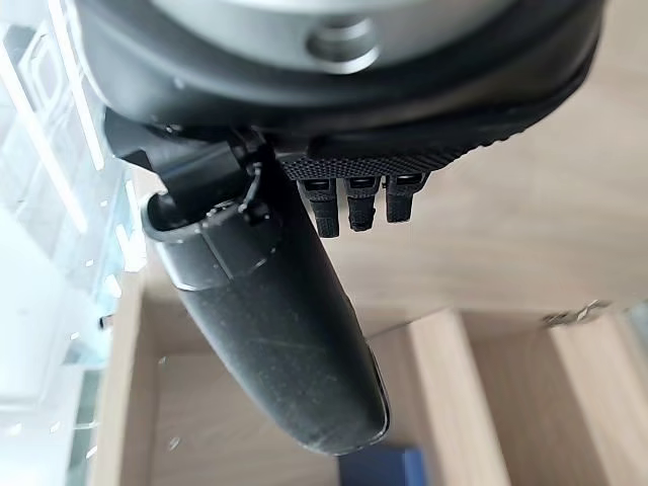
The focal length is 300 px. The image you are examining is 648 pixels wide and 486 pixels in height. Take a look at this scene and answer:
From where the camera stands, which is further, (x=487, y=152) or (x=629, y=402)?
(x=629, y=402)

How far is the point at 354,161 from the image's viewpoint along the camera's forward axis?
0.07 m

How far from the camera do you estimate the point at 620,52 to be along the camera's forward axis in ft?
0.50

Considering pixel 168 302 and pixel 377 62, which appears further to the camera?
pixel 168 302

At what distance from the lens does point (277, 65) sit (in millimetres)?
44

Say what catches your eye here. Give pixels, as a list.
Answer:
- blue folder [381, 468]

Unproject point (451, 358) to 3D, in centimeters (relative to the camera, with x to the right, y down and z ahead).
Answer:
(17.0, 13.8, 40.5)

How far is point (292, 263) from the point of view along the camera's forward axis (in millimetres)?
65

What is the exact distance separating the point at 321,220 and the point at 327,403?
100 mm

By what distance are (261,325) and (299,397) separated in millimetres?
24

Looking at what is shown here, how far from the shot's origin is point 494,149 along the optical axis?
19.2 cm

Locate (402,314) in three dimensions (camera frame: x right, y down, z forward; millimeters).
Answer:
(109, 82, 415)

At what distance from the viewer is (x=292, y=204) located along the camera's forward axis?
6.4cm

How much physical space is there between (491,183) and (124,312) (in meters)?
0.30

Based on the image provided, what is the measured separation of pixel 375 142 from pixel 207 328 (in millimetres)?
54

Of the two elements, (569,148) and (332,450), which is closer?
(332,450)

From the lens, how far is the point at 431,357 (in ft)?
1.38

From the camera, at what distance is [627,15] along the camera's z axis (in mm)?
138
